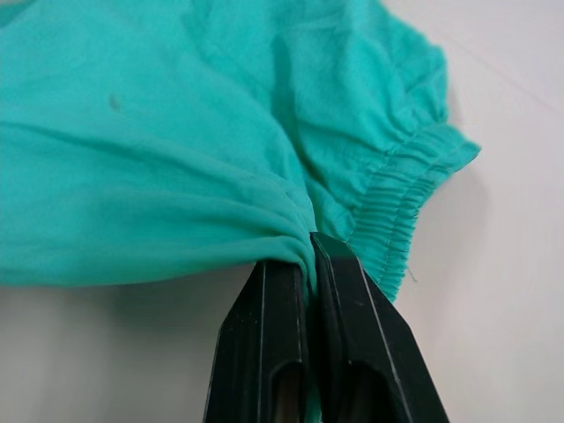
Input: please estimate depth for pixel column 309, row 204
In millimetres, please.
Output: 110
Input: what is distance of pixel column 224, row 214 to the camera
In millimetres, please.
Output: 90
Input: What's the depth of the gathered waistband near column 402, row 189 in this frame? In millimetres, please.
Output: 118
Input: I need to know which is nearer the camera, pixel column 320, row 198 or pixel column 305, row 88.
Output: pixel column 320, row 198
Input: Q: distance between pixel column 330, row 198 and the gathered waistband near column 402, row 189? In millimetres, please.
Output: 25
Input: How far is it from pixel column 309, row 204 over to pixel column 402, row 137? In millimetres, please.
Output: 49
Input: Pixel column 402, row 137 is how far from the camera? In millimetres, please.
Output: 130
